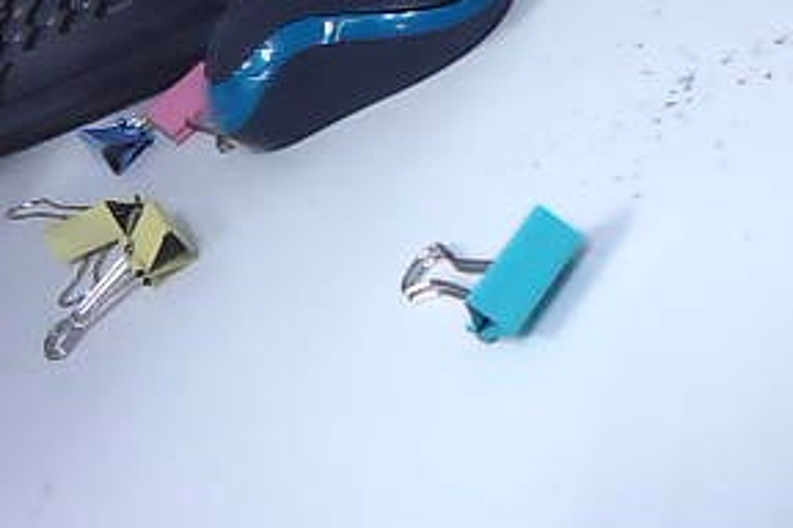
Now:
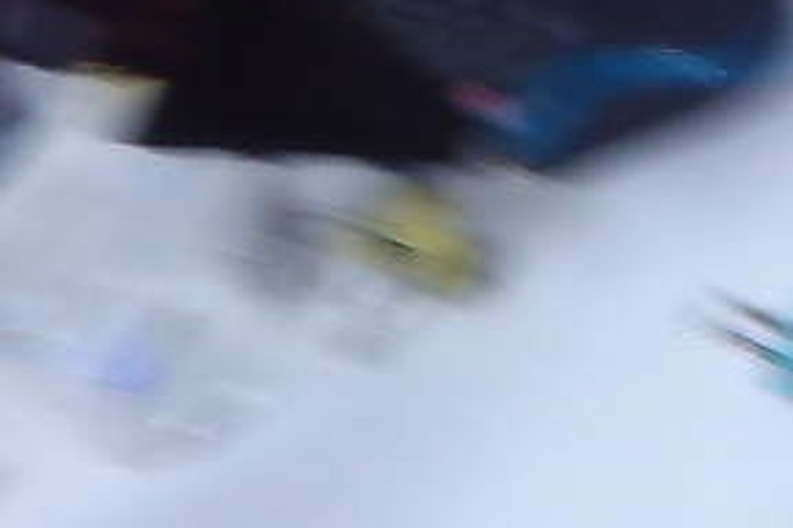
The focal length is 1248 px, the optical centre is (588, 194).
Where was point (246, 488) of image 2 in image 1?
out of view
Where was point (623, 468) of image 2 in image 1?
[324, 428]
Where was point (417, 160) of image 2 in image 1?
moved
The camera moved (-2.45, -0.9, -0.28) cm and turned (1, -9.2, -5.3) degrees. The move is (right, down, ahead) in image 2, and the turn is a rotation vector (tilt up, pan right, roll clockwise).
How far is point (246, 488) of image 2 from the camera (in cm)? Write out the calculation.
In image 1: out of view, so can't triangulate
Estimated depth ~ 34.4 cm
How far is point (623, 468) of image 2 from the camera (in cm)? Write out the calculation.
In image 1: (324, 428)
Lens distortion: small
Corrected for the turn = (324, 428) rotated by (-1, 9.2, 5.3) degrees = (506, 429)
Disparity in x = 506 - 623 = -117 px
Pixels from centre = 506 - 588 = -82 px
Depth = (focal length * move right - pixels from centre * move ahead) / disparity = (1248 * (-2.45) - (-82) * (-0.28)) / (-117) = (-3057.6 - 22.96) / (-117) = -3080.56 / (-117) = 26.3 cm
